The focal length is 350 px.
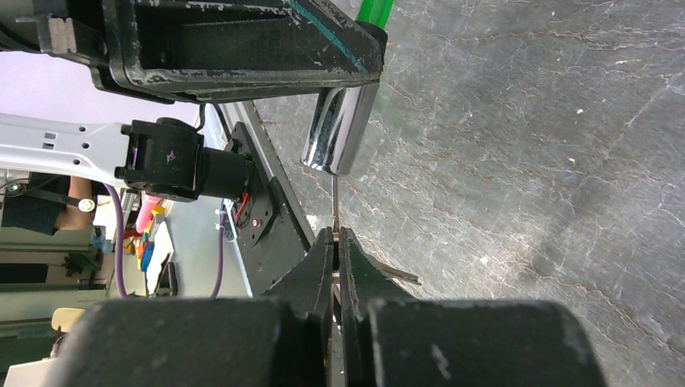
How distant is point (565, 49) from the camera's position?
0.191 meters

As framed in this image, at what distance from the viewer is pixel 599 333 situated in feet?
0.534

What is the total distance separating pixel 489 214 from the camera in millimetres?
212

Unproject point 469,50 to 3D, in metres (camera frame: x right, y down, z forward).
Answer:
(0.089, -0.099, 0.238)

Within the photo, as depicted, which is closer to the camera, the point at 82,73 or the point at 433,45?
the point at 433,45

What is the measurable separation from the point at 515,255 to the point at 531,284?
0.056ft

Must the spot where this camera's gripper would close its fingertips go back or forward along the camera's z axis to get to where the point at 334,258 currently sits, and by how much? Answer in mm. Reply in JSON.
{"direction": "back", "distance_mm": 41}

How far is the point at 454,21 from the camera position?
0.251m

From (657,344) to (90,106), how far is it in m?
0.761

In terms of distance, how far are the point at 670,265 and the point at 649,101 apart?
0.075 m

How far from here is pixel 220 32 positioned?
0.117 meters

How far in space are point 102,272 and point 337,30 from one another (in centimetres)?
671.0

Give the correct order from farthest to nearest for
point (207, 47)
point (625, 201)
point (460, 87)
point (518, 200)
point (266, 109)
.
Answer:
1. point (266, 109)
2. point (460, 87)
3. point (518, 200)
4. point (625, 201)
5. point (207, 47)

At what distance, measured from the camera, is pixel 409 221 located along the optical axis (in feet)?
0.850

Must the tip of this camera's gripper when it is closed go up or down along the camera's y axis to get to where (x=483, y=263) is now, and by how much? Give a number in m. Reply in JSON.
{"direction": "down", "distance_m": 0.025}

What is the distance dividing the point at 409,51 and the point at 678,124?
182mm

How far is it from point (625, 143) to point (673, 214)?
0.123 ft

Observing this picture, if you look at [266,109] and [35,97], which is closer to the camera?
[266,109]

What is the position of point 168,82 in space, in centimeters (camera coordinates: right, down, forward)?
(-5.5, -3.6, 11.0)

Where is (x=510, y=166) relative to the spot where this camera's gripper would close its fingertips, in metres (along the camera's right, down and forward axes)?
(0.102, -0.034, 0.057)

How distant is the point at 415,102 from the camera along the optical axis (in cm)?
27.0

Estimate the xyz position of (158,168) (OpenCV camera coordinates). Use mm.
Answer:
(-196, -29, 374)

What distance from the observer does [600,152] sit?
172 mm

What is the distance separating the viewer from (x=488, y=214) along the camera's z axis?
0.698 ft

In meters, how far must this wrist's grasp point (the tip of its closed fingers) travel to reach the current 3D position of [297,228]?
0.232

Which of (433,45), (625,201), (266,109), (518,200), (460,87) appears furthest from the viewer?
(266,109)

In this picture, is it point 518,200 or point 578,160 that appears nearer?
point 578,160
